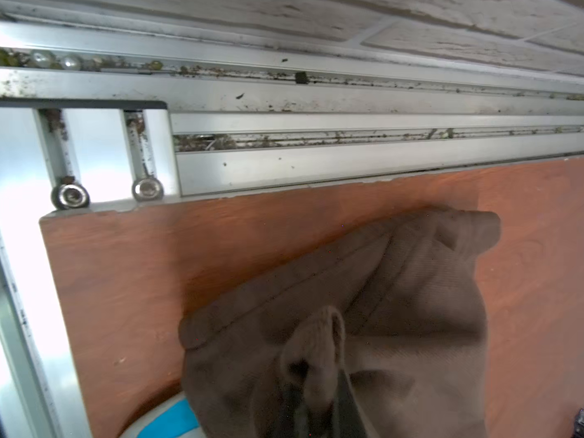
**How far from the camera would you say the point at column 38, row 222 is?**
0.120 m

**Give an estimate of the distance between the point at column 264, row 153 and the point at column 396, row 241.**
0.092 m

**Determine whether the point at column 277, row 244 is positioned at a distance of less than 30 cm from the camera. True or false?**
true

